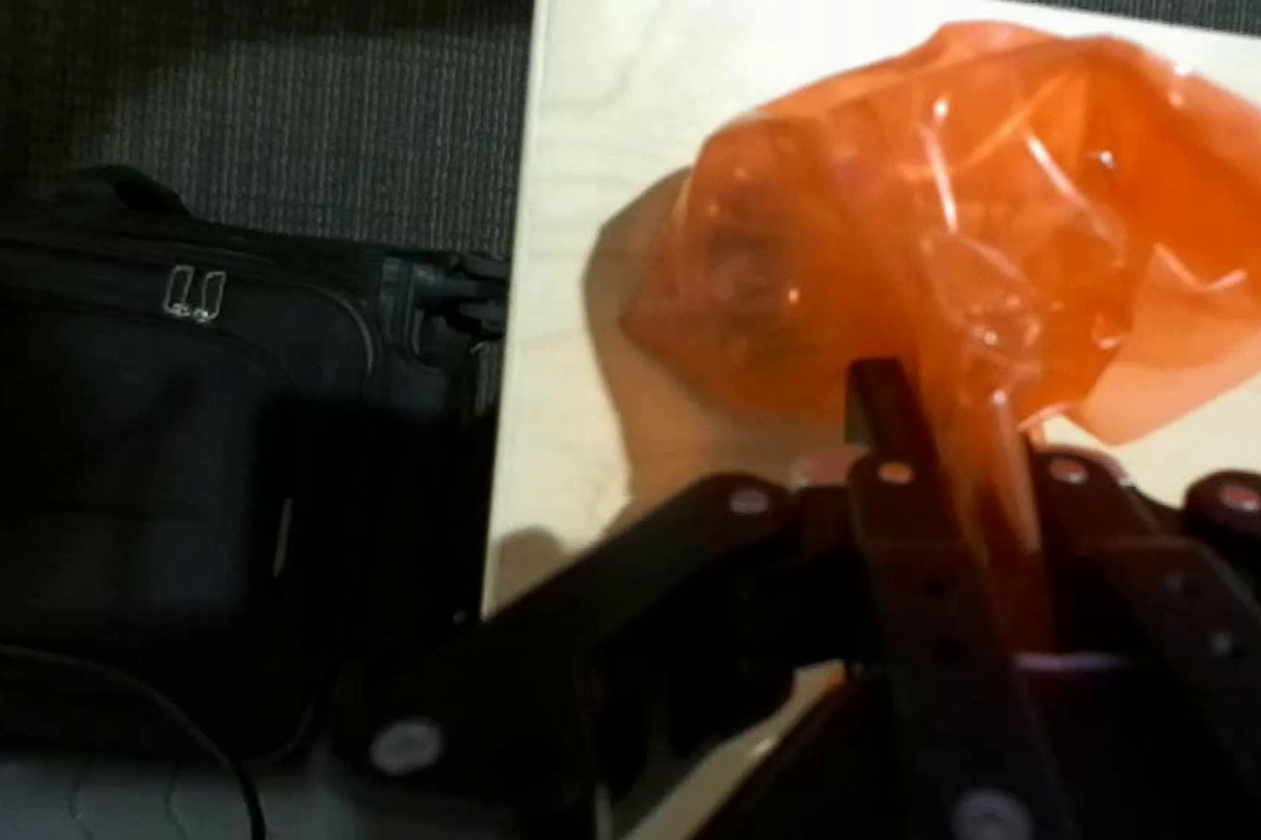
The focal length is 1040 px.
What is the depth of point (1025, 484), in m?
0.131
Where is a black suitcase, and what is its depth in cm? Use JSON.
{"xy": [160, 446], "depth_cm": 66.8}
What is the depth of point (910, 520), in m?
0.117
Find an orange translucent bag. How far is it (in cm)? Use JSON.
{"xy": [1008, 211], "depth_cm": 15.4}
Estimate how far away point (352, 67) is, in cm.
91.4
